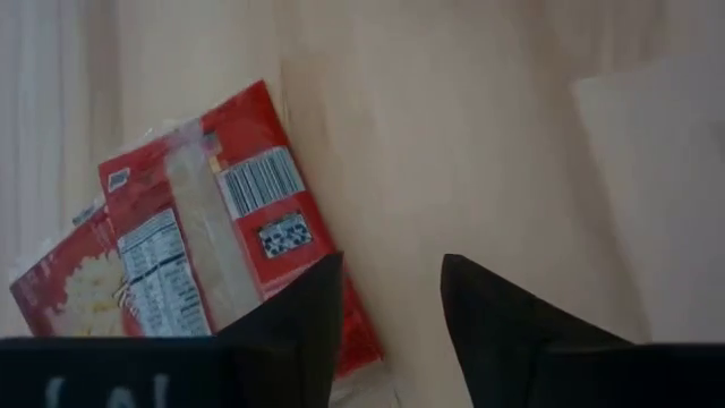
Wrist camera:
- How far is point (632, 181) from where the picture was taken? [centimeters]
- The estimated depth of point (632, 181) from the camera is 15.3 centimeters.
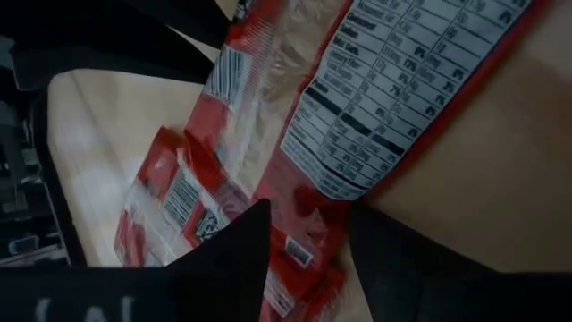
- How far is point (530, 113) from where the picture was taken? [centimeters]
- The estimated depth of point (530, 113) from the camera is 7.0 centimeters.
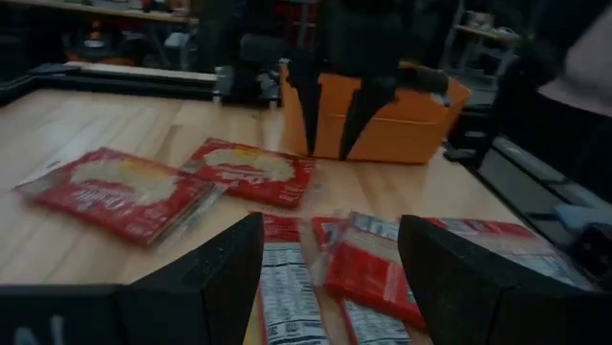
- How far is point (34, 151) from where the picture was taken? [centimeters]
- The estimated depth of point (34, 151) from the camera is 38.3 centimeters.
